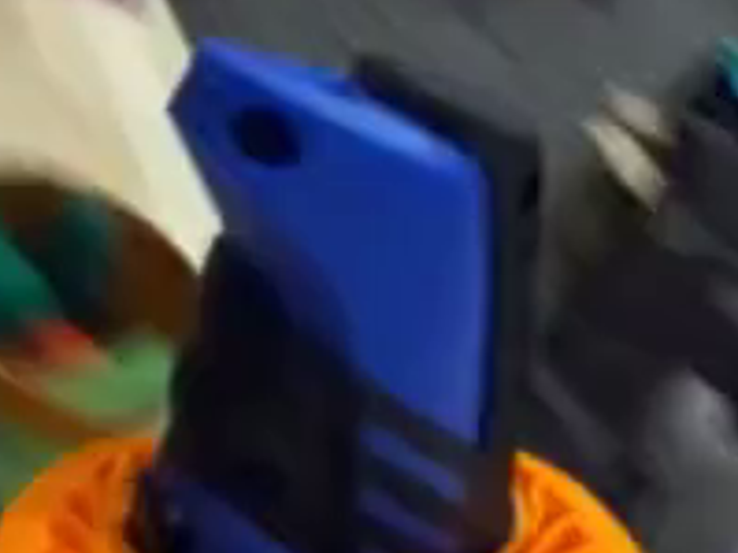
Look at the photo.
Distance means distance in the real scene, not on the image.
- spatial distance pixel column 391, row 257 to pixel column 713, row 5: 5259mm
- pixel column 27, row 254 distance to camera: 564mm
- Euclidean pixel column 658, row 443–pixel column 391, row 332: 1391mm
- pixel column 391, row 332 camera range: 162mm
